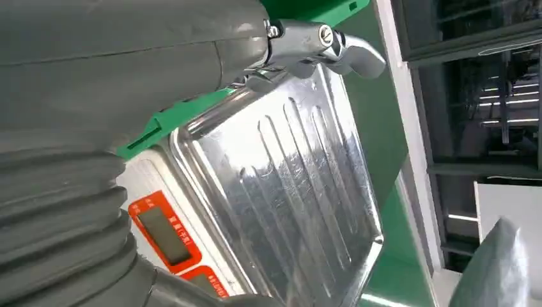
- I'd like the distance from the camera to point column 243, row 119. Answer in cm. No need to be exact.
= 23
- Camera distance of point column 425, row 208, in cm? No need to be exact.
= 247
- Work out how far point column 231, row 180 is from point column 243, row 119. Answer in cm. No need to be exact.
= 5
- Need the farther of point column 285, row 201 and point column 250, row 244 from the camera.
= point column 285, row 201
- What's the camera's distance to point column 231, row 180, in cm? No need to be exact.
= 22
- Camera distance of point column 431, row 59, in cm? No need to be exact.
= 211
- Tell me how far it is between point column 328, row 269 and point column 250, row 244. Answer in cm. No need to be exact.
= 14
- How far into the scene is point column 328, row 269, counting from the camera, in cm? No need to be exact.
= 33
